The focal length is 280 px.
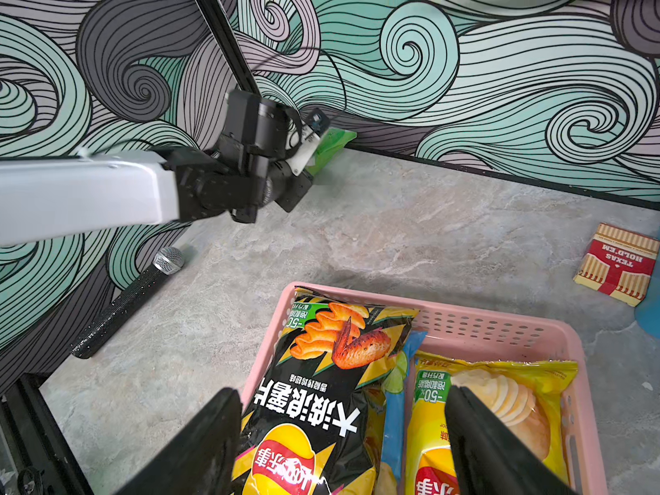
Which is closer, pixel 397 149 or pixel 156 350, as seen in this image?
pixel 156 350

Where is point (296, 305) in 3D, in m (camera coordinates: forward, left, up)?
(0.346, 0.041, -0.067)

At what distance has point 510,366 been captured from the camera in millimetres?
284

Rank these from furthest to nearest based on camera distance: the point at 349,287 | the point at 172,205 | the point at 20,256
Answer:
the point at 20,256, the point at 349,287, the point at 172,205

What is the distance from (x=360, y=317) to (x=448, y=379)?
11.2 cm

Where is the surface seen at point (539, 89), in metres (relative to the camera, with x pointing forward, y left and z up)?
(0.403, -0.314, 0.221)

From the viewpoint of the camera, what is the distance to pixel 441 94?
488mm

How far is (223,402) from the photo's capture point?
0.295ft

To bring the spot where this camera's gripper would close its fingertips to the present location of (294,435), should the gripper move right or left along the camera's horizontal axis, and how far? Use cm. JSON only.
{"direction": "left", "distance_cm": 3.5}

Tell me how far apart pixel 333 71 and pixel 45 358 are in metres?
0.796

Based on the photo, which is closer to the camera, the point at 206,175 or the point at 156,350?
the point at 206,175

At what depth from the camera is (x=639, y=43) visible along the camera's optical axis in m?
0.315

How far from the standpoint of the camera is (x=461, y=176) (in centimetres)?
51.7

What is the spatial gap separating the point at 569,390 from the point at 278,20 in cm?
71.4

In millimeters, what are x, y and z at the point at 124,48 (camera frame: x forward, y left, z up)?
(527, 383, 347)

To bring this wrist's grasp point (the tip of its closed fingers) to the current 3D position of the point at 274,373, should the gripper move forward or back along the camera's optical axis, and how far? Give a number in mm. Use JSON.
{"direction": "forward", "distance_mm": 196}

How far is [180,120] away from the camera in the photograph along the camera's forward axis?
0.647 metres

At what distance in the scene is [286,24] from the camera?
559 millimetres

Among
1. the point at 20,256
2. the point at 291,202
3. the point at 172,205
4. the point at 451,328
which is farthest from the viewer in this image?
the point at 20,256

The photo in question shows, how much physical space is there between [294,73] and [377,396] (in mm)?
638

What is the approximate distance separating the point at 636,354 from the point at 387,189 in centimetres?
40.4

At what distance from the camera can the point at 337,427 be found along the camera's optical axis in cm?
24.1

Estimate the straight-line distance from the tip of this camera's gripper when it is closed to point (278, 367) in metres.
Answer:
0.217

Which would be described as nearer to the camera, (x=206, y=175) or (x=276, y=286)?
(x=206, y=175)

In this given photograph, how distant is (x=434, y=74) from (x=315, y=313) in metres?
0.428

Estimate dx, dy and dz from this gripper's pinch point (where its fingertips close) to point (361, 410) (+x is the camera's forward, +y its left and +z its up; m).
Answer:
(0.151, -0.025, -0.085)

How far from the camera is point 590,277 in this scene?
0.350m
